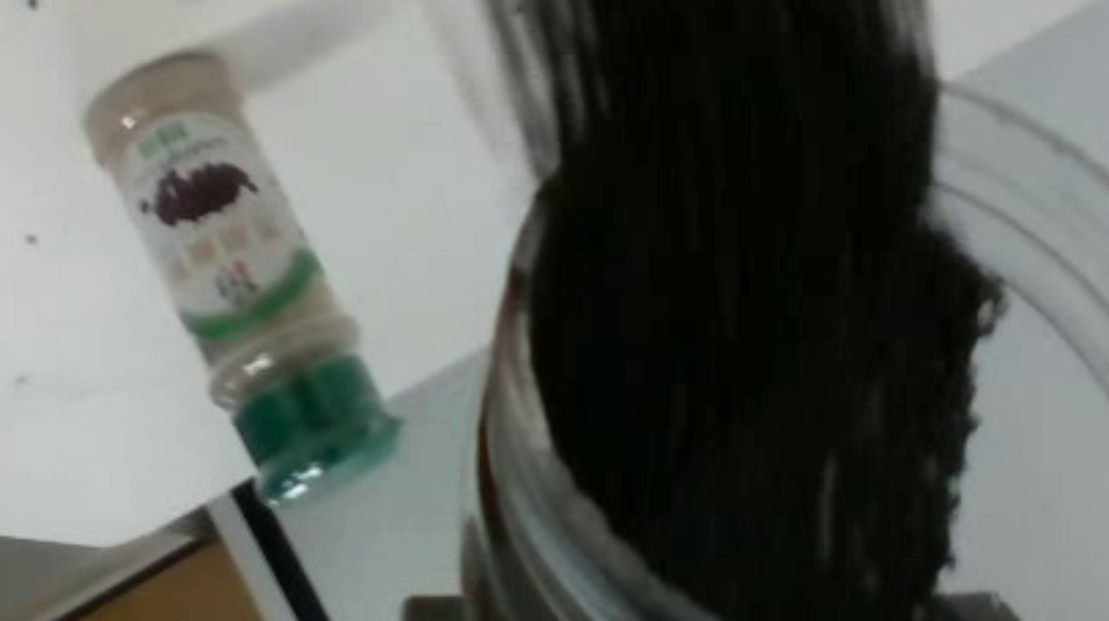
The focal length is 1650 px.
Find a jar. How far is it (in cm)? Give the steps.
Pixel: (277, 340)
Edge pixels: (138, 69), (344, 480)
Span in pixels = sqrt((344 - 138)**2 + (480 - 69)**2) = 460 px
Actual span ~ 10.5 cm
Distance = focal length * actual span / span in pixels = 1650 * 10.5 / 460 = 37.7 cm
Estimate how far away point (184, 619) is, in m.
1.38
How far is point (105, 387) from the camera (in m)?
0.58
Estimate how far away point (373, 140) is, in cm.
49.2
